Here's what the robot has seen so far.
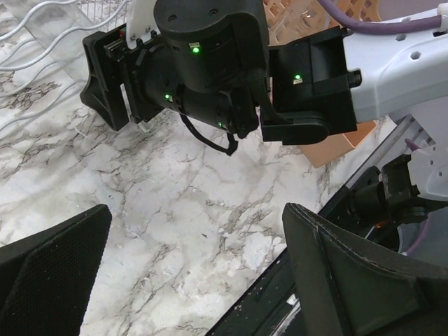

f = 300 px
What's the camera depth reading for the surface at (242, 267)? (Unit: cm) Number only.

41.8

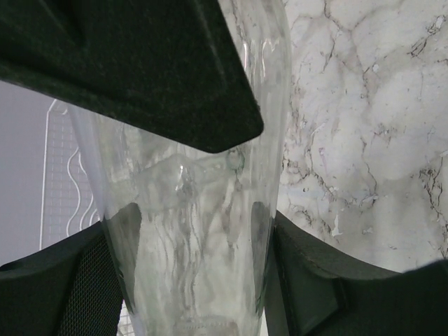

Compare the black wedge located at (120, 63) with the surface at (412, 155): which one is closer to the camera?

black wedge located at (120, 63)

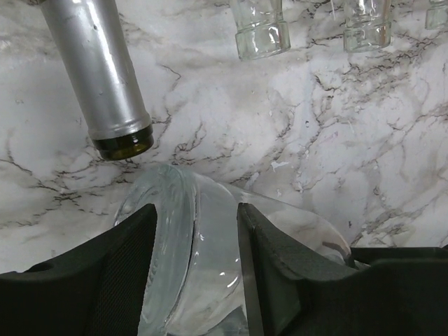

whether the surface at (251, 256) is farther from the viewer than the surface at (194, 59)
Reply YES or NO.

NO

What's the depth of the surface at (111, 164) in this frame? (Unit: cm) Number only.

18.9

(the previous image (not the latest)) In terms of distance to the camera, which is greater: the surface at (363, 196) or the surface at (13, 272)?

surface at (363, 196)

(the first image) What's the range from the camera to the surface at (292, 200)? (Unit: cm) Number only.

49.4

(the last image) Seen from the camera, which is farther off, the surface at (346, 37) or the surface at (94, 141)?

surface at (346, 37)

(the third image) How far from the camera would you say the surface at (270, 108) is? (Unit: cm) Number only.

23.8

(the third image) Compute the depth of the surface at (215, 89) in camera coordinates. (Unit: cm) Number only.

21.1

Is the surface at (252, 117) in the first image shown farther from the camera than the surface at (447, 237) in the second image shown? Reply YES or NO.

YES

